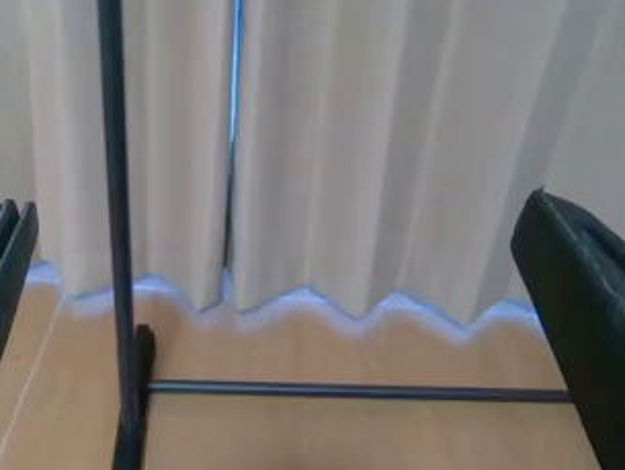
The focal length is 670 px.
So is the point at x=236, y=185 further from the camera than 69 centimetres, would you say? Yep
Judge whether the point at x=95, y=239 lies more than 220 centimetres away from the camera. Nope
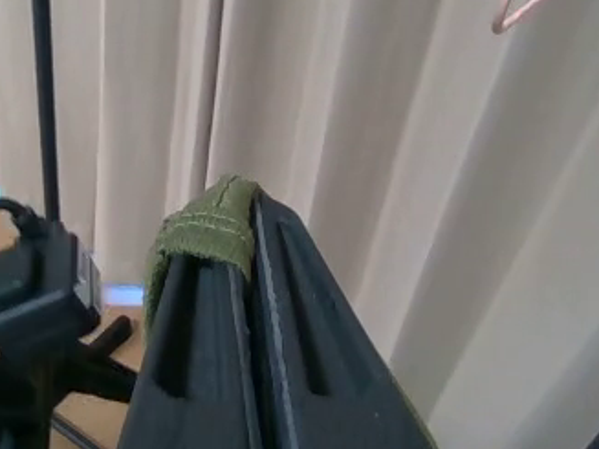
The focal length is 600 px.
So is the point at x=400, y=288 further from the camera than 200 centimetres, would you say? Nope
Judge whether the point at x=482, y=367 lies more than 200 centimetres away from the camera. Nope
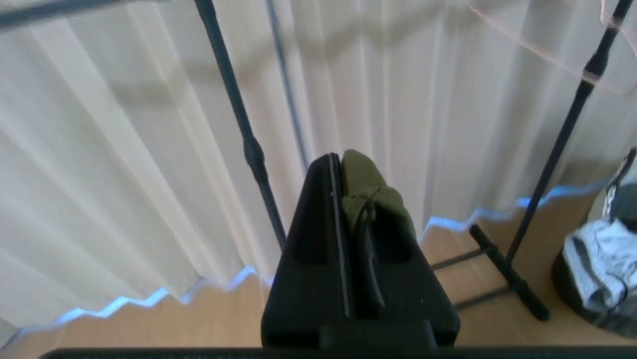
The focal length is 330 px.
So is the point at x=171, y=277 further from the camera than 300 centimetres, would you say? Nope
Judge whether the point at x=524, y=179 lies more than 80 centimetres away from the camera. Yep
